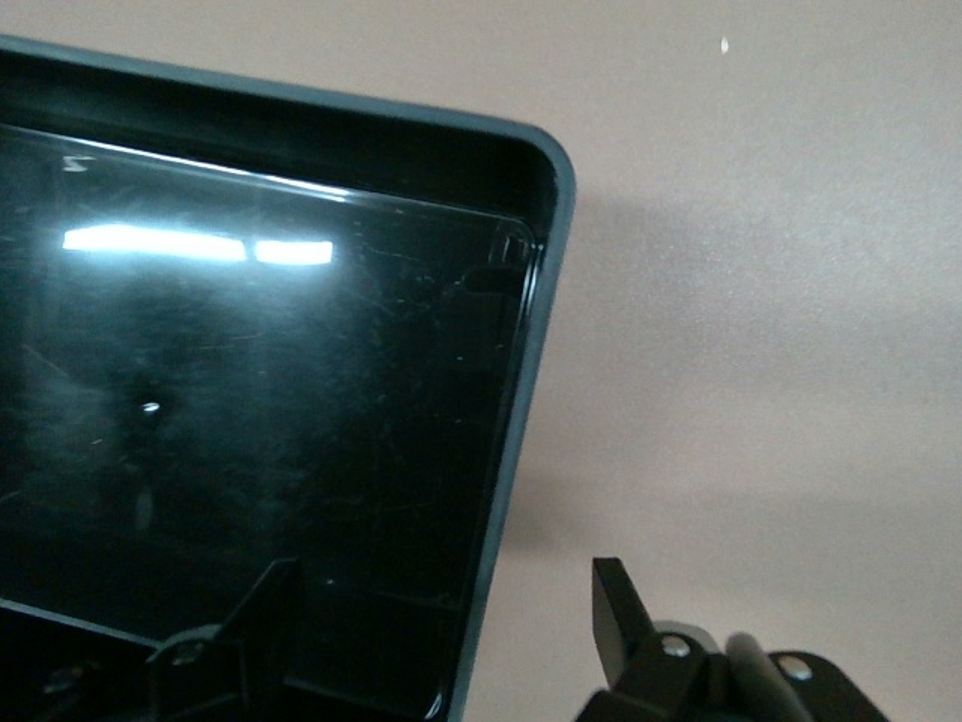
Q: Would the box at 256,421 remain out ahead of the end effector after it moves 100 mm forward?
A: no
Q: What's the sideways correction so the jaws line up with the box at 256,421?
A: 84 mm left
